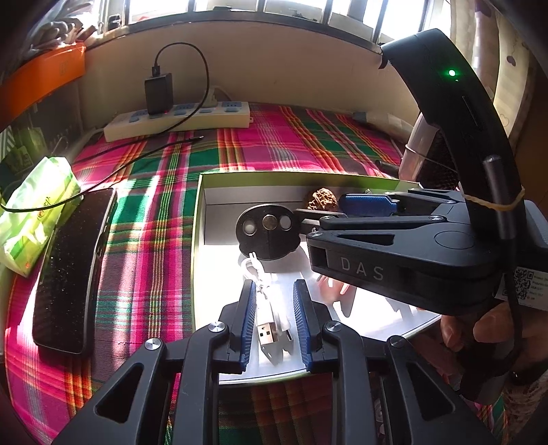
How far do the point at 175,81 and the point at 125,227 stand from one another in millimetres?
345

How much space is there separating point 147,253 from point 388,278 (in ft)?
0.529

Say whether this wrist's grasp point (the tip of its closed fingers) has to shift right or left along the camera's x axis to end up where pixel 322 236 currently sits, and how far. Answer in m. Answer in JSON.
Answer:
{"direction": "right", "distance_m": 0.022}

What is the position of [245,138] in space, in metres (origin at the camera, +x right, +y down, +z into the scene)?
(-0.040, -0.136, 0.281)

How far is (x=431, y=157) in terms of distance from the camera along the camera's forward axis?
8.21 inches

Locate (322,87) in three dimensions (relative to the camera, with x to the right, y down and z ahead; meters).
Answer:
(0.111, -0.334, 0.393)

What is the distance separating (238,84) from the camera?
1.170 feet

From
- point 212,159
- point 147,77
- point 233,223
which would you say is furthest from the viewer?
point 147,77

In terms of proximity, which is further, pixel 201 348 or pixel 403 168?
pixel 403 168

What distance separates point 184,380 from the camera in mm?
48

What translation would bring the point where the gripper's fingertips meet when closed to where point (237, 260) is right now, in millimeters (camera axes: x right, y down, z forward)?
(-26, -15, 21)

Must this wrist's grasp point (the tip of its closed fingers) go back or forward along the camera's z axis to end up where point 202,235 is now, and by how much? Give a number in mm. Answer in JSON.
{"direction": "forward", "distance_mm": 20}

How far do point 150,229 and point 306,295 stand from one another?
139 mm

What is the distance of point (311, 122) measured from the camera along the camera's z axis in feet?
1.205

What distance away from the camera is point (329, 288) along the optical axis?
0.485ft

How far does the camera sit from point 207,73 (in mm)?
242

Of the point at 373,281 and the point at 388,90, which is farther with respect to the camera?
the point at 388,90

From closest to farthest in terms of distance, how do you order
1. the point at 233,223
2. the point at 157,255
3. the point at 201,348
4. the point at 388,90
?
1. the point at 201,348
2. the point at 157,255
3. the point at 233,223
4. the point at 388,90

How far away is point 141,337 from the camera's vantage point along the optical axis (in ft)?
0.343

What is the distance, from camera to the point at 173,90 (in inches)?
12.76

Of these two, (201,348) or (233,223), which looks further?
(233,223)

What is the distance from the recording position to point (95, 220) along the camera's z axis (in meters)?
0.140

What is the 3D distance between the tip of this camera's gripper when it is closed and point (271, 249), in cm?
3.0

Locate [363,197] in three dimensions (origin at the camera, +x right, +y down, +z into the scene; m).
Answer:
(0.076, -0.029, 0.165)

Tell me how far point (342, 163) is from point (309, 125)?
134 millimetres

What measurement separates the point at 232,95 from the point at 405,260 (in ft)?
1.494

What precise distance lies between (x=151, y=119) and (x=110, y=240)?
0.728 feet
